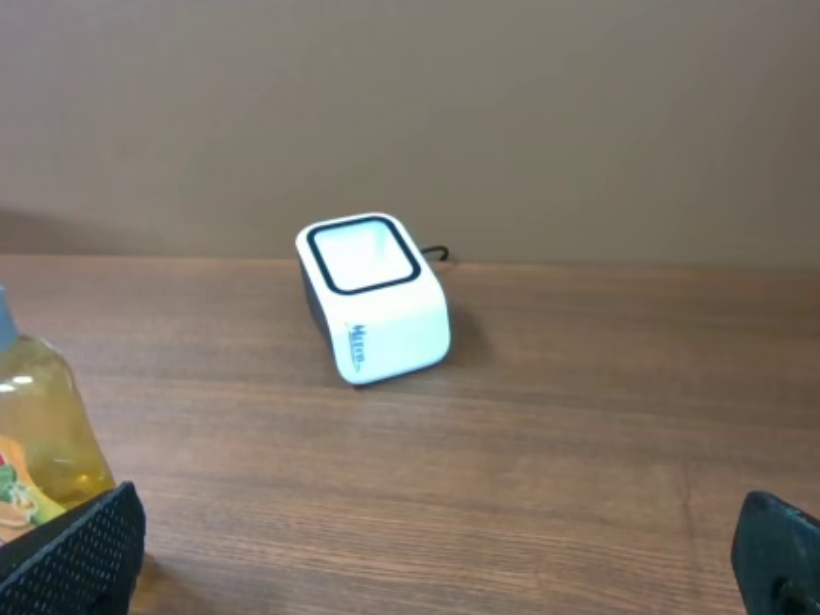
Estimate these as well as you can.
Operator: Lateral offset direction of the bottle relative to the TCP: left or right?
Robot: Left.
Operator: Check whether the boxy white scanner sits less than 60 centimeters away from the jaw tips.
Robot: Yep.
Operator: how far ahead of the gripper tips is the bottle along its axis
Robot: 13.0 centimeters.
